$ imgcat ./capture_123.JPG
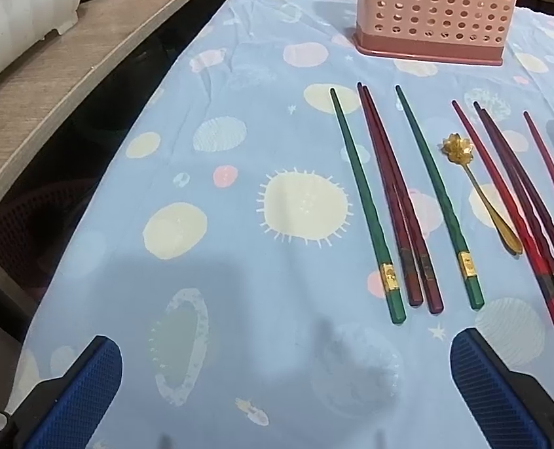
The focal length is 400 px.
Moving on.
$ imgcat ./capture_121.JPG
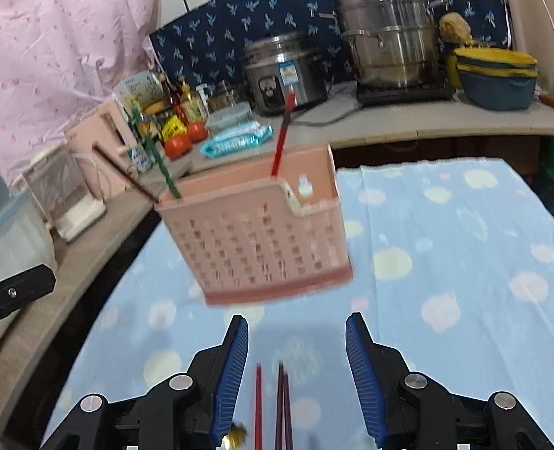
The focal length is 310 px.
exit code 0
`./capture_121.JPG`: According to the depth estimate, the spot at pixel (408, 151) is 0.693 meters from the camera.
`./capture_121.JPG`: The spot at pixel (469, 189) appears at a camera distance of 0.416 meters.
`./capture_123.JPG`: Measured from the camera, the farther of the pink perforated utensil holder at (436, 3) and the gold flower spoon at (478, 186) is the pink perforated utensil holder.
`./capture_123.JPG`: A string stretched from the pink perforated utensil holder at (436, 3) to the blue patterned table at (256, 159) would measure 0.266 meters.
